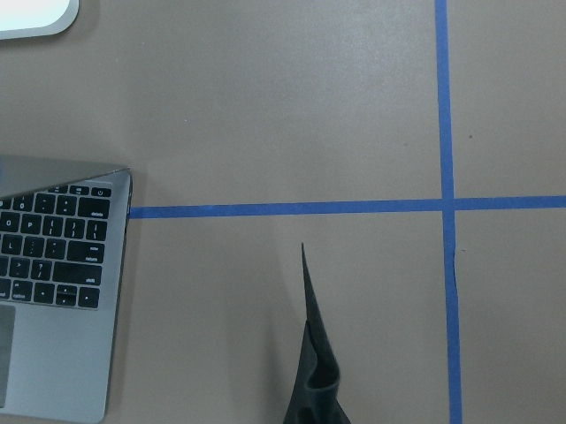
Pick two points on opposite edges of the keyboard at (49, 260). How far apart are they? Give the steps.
True size ≈ 10.0 cm
Edge pixels: (46, 304), (56, 186)
Apparent size = √((56 - 46)² + (304 - 186)²) = 118 px
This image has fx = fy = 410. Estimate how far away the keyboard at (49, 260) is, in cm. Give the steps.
Distance from the camera = focal length · true size / apparent size = 410 · 10.0 / 118 = 34.7 cm
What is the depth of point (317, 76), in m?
0.351
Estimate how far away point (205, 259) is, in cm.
34.5
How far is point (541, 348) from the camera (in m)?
0.329
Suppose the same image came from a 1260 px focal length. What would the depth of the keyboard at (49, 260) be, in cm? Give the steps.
Distance from the camera = focal length · true size / apparent size = 1260 · 10.0 / 118 = 106.8 cm
